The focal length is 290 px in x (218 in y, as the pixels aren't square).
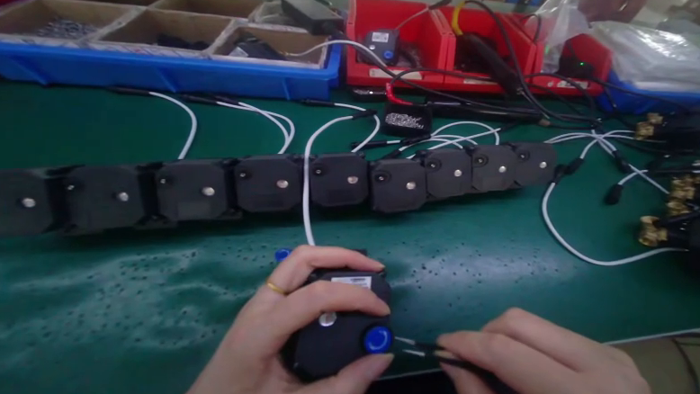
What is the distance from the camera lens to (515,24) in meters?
0.42

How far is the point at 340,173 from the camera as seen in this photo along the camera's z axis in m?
0.27

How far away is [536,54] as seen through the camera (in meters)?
0.38

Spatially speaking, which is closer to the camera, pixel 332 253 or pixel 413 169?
pixel 332 253

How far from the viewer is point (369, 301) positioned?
184mm

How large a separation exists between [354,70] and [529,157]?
0.30 metres

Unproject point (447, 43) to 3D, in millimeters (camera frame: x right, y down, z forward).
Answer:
(144, -311, 369)

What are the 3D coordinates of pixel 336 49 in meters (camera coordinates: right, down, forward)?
(-0.024, -0.287, 0.386)

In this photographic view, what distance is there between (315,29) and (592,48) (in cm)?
51.8

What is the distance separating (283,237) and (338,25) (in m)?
0.39

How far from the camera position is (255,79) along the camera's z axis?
14.93 inches

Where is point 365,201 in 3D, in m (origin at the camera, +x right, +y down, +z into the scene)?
(0.015, 0.005, 0.281)

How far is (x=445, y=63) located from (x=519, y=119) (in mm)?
172

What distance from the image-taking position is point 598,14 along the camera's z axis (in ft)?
2.12

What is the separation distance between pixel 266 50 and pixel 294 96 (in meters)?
0.08

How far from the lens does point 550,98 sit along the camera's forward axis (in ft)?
1.36

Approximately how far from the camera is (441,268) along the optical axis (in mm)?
291

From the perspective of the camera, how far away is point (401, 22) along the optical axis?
464mm

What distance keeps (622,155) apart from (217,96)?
0.60 metres
